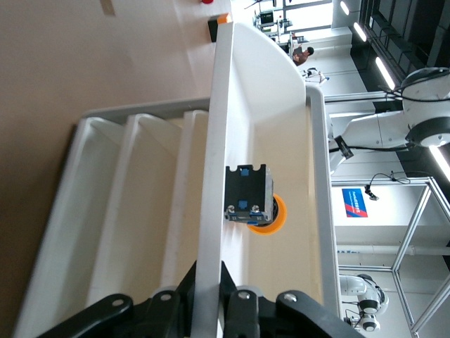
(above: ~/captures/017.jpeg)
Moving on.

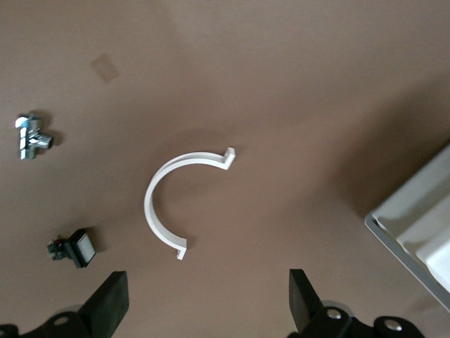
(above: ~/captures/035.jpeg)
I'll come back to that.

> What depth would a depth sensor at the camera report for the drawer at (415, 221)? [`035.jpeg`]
The camera is 0.396 m from the drawer at (415, 221).
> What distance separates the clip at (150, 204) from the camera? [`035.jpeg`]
I'd estimate 0.406 m.
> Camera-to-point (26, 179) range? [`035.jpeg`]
Estimated at 0.379 m.
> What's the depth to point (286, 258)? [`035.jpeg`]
0.489 m, roughly.
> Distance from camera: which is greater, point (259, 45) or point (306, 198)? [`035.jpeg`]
Point (306, 198), by depth.
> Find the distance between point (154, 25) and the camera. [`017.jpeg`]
That's 0.541 m.
